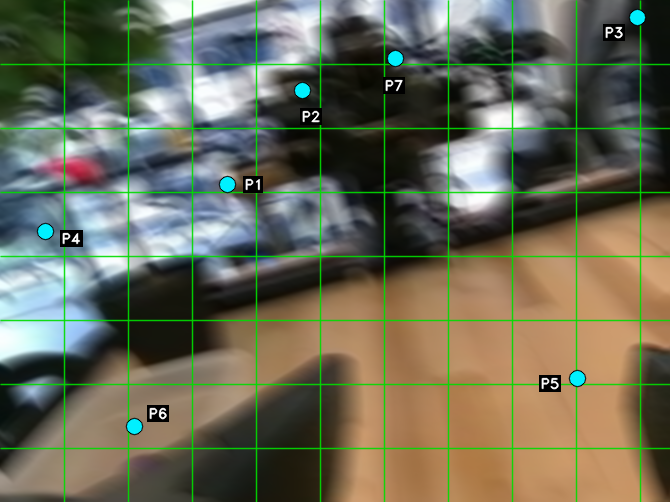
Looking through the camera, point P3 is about 66.9 cm away.
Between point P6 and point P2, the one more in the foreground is point P6.
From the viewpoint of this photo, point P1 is 210.1 cm away.
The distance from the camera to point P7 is 57.0 cm.
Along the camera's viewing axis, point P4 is 412.1 cm out.
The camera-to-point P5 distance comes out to 41.3 cm.
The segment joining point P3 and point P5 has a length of 48.3 cm.
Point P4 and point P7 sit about 400.6 cm from each other.
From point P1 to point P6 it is 170.6 cm.
